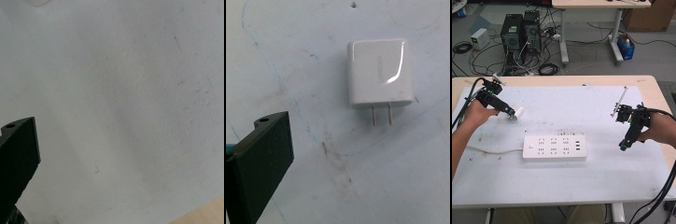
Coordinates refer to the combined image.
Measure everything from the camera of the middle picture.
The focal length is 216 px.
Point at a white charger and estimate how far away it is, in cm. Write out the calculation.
Pixel: (380, 72)
Edges: (349, 84), (412, 80)
Size in pixels = √((412 − 349)² + (84 − 80)²) = 63 px
Physical size ≈ 4.5 cm
Depth = focal length × physical size ÷ size in pixels = 216 × 4.5 ÷ 63 = 15.4 cm
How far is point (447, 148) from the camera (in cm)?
17.6
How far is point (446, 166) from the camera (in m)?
0.174
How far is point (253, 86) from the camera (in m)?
0.180
